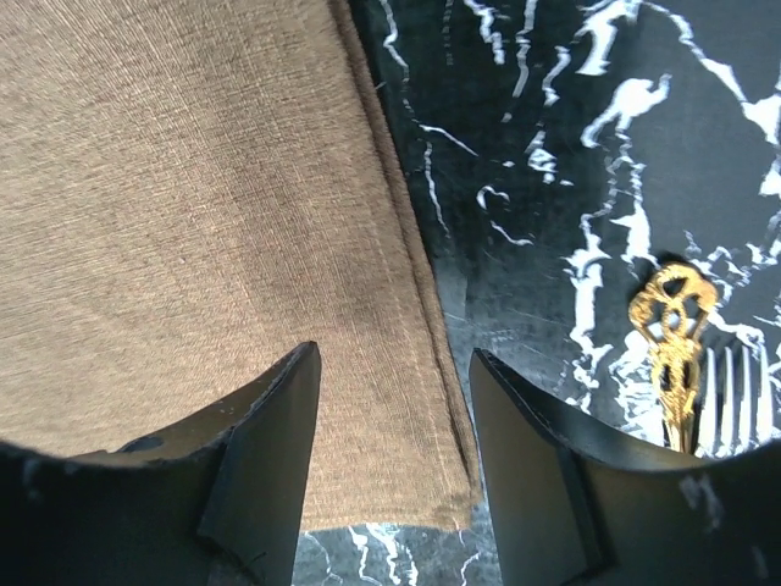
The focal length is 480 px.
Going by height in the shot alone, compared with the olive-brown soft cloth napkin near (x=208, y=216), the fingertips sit lower.
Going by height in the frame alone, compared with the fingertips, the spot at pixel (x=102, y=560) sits lower.
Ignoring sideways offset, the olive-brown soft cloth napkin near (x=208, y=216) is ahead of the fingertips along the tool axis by 1.5 inches.
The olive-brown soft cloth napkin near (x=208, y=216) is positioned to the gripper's left.
